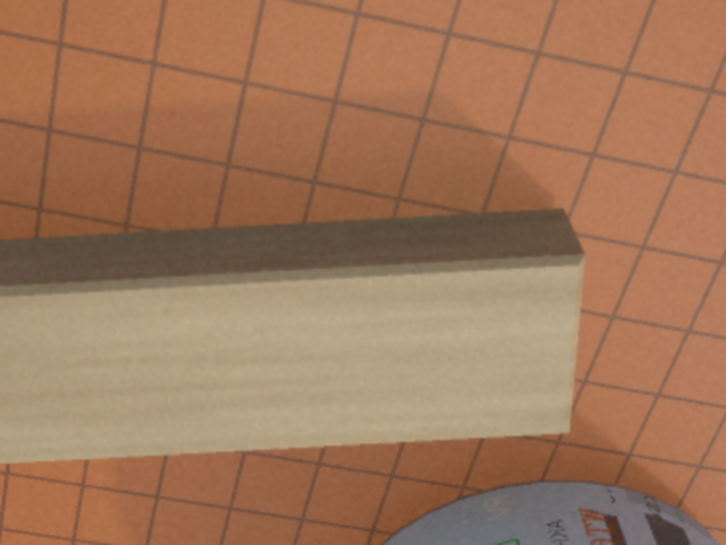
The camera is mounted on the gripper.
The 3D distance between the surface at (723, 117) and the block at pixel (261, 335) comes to 0.08 m.
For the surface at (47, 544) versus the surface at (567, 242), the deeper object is the surface at (47, 544).
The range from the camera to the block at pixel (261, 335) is 0.18 m.
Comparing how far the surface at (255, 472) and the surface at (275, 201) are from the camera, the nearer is the surface at (275, 201).
